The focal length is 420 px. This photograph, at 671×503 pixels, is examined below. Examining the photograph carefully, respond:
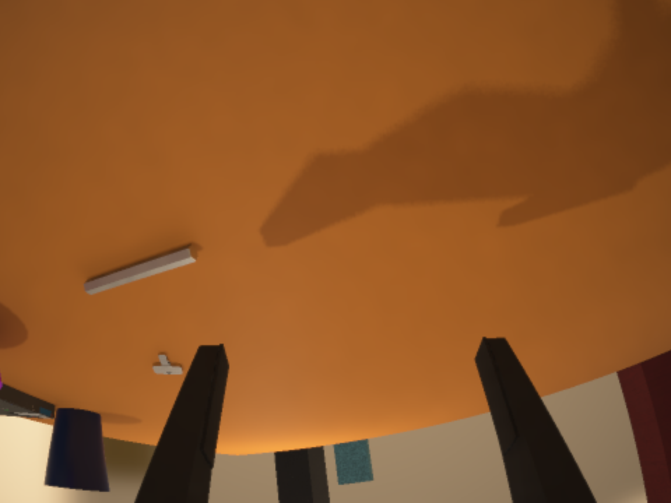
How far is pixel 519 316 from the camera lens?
27.9 cm

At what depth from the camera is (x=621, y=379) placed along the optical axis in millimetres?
1343

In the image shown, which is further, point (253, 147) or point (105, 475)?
point (105, 475)

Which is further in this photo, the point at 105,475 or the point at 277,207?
the point at 105,475

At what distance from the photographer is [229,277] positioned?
0.179 m

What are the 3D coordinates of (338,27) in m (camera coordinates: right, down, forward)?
(0.001, -0.051, 0.087)

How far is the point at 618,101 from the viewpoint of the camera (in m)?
0.113

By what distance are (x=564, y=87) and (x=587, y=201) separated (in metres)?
0.075

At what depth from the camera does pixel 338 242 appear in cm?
16.6

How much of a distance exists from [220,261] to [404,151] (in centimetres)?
8.7

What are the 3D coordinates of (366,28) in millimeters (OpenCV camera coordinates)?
(8, -52, 88)

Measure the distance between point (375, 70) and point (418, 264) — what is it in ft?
0.357

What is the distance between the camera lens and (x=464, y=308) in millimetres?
247

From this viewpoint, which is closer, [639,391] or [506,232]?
[506,232]

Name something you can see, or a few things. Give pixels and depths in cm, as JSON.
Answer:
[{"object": "book", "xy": [0, 397], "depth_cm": 29.7}, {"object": "cup", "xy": [77, 452], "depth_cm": 36.9}, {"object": "key", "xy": [167, 366], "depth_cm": 27.0}]

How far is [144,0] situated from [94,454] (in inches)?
18.92

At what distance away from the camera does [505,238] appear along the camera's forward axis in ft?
0.592

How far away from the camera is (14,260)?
14.5 cm
